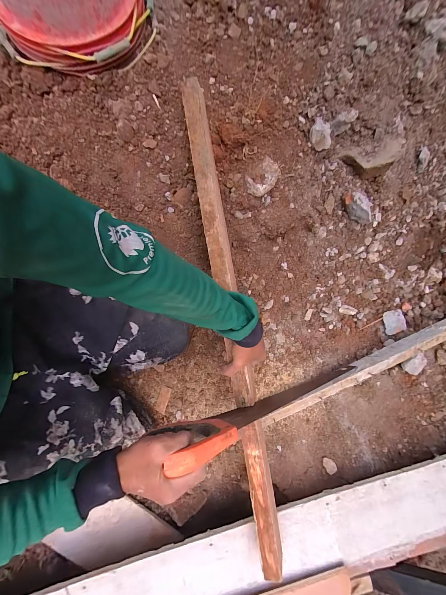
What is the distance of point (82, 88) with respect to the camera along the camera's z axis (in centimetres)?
53.7

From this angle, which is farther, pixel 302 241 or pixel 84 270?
pixel 302 241

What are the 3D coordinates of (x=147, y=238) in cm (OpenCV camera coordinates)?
(-8.7, -6.6, 27.7)

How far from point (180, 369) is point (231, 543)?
1.296 feet

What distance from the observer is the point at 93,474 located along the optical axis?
0.29 meters

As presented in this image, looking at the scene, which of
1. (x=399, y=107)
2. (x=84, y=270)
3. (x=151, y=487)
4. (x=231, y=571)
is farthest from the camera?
(x=399, y=107)

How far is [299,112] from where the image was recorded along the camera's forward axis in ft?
1.84

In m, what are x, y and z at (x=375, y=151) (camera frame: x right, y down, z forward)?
(0.367, -0.350, 0.598)

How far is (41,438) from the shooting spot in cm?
40.1

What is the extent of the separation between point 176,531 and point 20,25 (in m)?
1.15

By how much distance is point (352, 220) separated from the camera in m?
0.68

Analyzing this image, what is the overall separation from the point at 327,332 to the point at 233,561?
23.25 inches

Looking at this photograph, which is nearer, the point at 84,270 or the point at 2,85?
the point at 84,270

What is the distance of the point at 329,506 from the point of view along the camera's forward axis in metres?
0.54

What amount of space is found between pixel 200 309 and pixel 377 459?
0.64 metres

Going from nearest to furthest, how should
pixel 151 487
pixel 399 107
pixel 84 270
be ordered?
pixel 84 270 < pixel 151 487 < pixel 399 107

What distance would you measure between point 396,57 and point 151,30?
0.54m

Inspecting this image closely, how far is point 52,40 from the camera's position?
475 mm

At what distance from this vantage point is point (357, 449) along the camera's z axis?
2.020 ft

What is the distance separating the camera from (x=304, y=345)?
683 millimetres

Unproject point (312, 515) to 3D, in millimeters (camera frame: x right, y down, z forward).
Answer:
(205, 500, 534)

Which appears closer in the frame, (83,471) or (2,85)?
(83,471)

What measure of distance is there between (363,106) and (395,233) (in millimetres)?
341
